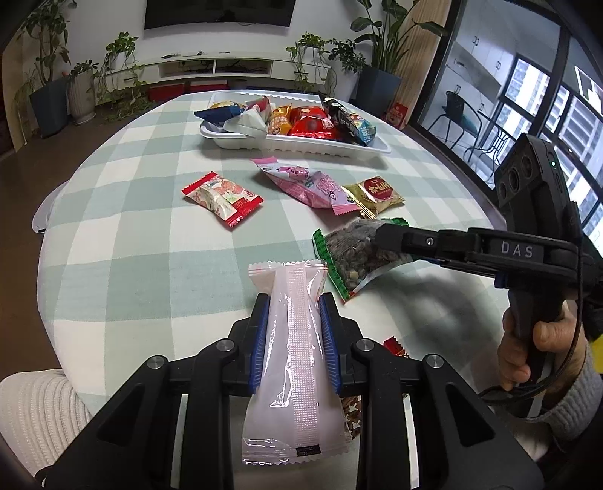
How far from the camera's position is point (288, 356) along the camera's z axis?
8.4cm

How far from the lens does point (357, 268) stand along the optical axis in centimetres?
17.1

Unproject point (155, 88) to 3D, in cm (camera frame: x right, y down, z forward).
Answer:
(-133.4, -146.6, 155.4)

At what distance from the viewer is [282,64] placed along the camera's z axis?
1744 mm

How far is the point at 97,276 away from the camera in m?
0.146

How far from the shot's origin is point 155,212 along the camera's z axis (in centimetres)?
20.5

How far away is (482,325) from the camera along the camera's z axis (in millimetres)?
189

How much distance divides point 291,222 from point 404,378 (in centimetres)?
18.4

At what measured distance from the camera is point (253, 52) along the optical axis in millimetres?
1680

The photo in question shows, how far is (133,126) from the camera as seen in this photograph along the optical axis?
317 millimetres

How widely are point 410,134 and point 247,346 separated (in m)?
3.001

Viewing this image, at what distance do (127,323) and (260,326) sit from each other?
0.121 m

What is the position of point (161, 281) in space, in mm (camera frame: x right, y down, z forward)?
(-106, 31, 161)

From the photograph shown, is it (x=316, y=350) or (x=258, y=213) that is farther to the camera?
(x=258, y=213)

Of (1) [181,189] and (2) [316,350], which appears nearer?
(2) [316,350]

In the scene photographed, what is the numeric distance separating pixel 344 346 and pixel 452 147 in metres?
3.397

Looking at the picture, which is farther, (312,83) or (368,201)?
(312,83)

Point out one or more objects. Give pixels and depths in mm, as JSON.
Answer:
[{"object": "white tray", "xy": [302, 146], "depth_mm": 313}, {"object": "red-and-white packet", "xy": [222, 196], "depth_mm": 215}, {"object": "long pale pink packet", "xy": [298, 350], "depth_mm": 87}]
